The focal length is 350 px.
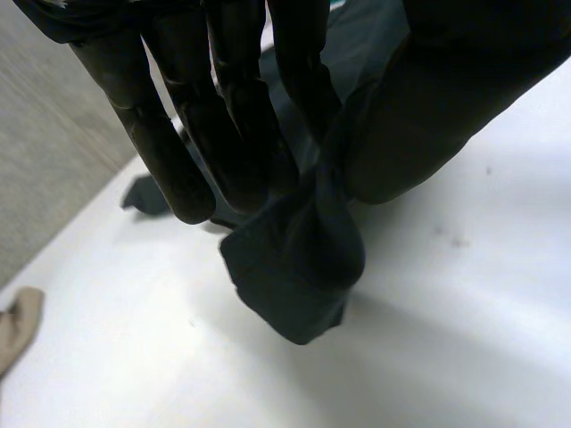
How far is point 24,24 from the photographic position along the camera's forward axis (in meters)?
0.568
